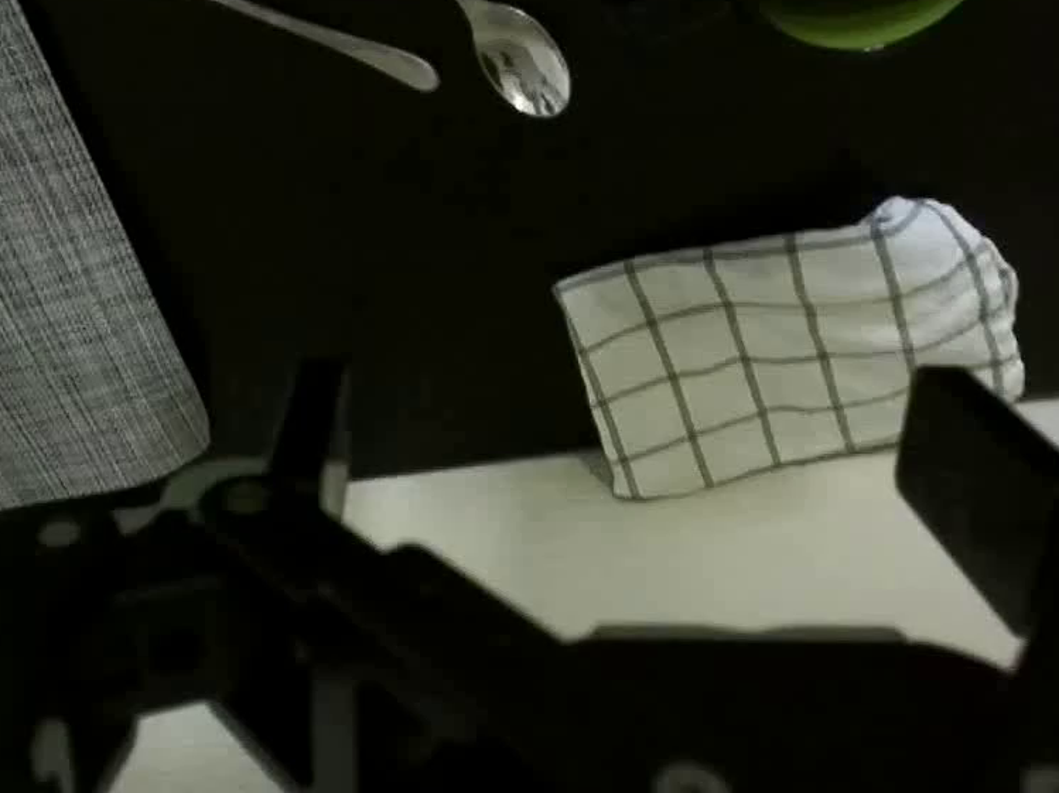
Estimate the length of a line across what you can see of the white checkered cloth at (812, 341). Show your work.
Real span ~ 21.2 cm
Opposite edges: (588, 394), (1017, 294)
Span in pixels = sqrt((1017 - 588)**2 + (394 - 294)**2) = 441 px
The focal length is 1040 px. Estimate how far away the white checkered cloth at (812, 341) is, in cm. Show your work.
Depth = focal length * real span / span in pixels = 1040 * 21.2 / 441 = 50.0 cm
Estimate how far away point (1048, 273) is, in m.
0.514
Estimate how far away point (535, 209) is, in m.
0.511
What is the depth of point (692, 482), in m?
0.565
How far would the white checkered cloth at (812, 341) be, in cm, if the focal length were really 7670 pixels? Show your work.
Depth = focal length * real span / span in pixels = 7670 * 21.2 / 441 = 368.7 cm
